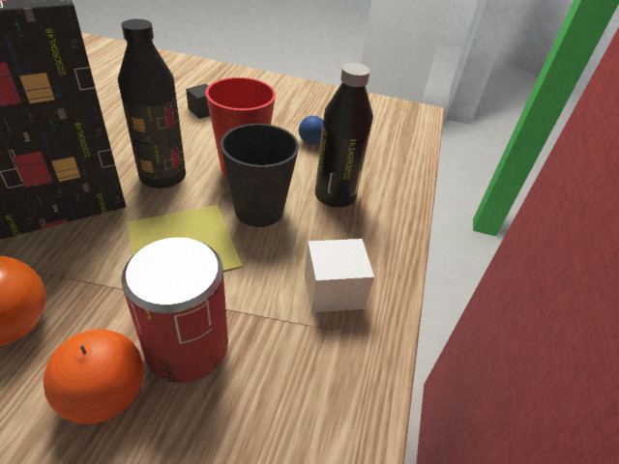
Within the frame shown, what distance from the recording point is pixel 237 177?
478 millimetres

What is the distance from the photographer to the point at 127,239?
1.642 feet

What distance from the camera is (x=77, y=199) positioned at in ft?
1.64

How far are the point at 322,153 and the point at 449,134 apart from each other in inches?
86.89

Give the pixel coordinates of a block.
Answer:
(338, 275)

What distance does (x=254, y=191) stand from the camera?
1.594 ft

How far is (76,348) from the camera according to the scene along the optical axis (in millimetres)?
331

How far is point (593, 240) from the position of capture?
57.2cm

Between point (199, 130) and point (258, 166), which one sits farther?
point (199, 130)

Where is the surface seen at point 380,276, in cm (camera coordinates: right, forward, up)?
(7.9, 49.4, -5.0)

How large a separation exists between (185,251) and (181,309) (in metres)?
0.05

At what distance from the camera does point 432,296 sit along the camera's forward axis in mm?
1675

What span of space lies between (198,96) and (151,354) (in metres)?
0.44

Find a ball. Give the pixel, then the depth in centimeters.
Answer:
[310,130], 64.0 centimeters

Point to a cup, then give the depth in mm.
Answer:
(259, 183), 475 mm

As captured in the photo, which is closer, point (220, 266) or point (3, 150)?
point (220, 266)

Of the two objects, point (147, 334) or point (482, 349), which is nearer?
point (147, 334)

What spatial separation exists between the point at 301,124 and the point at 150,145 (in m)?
0.22

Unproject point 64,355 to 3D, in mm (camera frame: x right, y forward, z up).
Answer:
(-180, 328, -90)

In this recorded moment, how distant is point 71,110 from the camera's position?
434 mm
